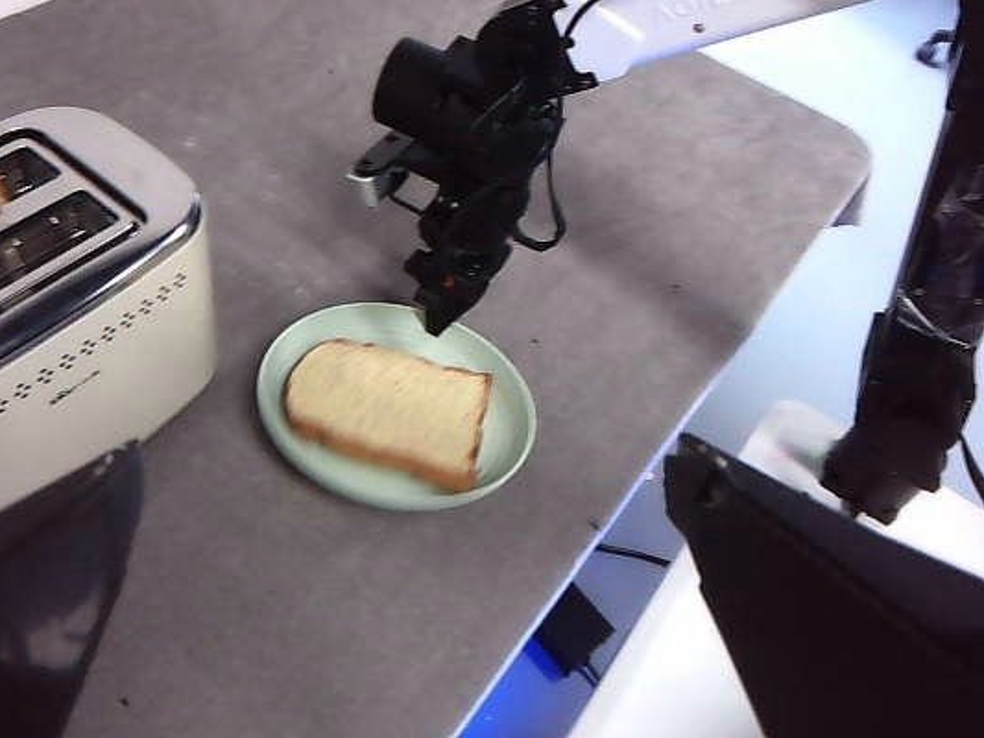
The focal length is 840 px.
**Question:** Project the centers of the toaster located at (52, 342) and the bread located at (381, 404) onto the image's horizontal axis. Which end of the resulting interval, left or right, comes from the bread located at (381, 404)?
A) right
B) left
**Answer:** A

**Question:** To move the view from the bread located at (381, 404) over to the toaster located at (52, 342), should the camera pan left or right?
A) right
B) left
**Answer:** B

